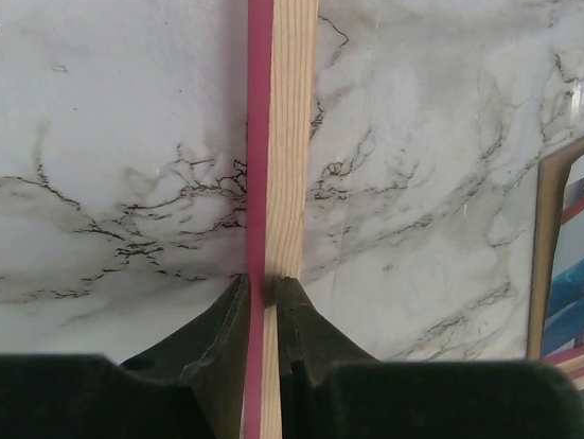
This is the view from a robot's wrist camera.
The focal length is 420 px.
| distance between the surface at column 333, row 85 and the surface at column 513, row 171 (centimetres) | 12.0 |
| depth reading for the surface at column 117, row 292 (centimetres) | 14.5 |
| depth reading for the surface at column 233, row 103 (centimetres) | 14.0 |
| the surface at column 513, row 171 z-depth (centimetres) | 21.7 |
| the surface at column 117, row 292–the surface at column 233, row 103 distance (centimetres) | 7.7 |
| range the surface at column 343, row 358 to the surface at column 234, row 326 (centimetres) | 3.2 |
